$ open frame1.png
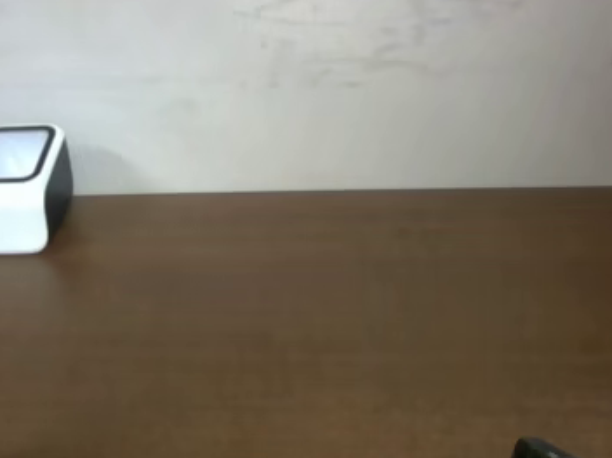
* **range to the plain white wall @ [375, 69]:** 22.6 inches
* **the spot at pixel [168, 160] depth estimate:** 23.9 inches
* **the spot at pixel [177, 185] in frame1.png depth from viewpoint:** 24.4 inches
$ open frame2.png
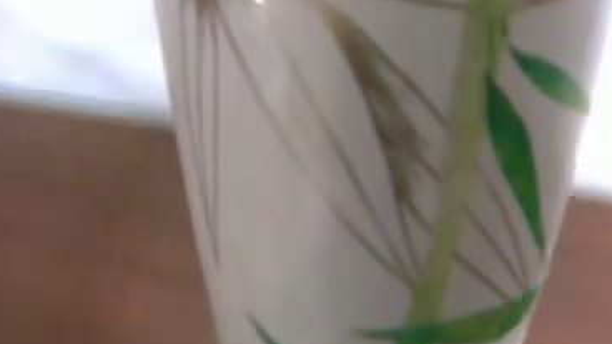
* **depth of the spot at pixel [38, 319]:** 13.9 inches
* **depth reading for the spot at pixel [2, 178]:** 16.7 inches
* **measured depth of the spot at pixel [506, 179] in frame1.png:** 25.0 inches
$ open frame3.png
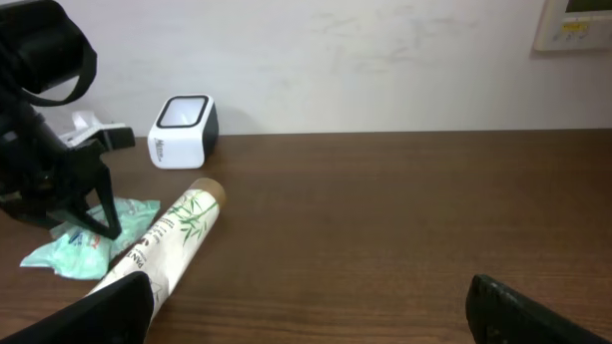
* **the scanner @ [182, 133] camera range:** 20.0 inches
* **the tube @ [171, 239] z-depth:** 11.4 inches
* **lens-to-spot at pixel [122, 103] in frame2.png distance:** 17.1 inches
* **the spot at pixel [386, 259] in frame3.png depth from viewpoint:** 13.1 inches
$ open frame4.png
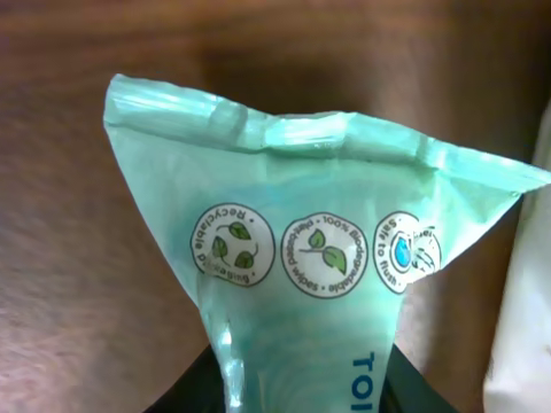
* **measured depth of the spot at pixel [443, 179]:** 3.4 inches
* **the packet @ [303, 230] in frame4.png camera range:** 2.8 inches
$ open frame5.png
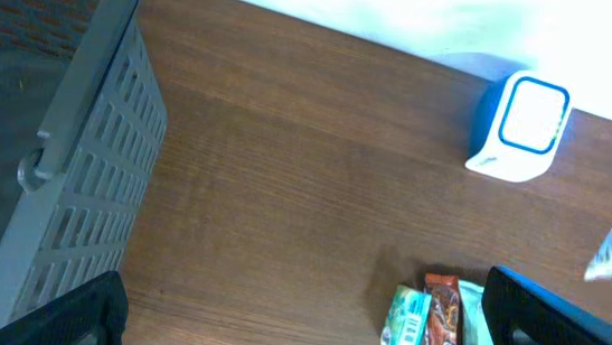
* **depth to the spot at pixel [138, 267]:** 17.1 inches
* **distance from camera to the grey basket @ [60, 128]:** 6.8 inches
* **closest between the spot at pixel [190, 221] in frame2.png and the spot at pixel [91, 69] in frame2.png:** the spot at pixel [190, 221] in frame2.png
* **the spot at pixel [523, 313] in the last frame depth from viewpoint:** 3.1 inches
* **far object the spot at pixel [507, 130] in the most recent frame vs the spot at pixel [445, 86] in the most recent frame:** the spot at pixel [445, 86] in the most recent frame
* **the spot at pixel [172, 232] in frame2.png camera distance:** 14.3 inches
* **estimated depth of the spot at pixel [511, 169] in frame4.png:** 3.5 inches
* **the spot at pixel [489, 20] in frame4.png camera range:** 3.8 inches
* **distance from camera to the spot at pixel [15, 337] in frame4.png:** 4.0 inches
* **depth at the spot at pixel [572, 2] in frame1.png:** 21.8 inches
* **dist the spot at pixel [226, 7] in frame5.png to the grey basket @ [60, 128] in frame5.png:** 15.6 inches
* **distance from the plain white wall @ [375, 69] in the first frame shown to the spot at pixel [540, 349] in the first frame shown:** 12.2 inches
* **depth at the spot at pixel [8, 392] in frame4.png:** 4.2 inches
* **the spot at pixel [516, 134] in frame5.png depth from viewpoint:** 17.5 inches
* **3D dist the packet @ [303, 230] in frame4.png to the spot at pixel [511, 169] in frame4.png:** 2.4 inches
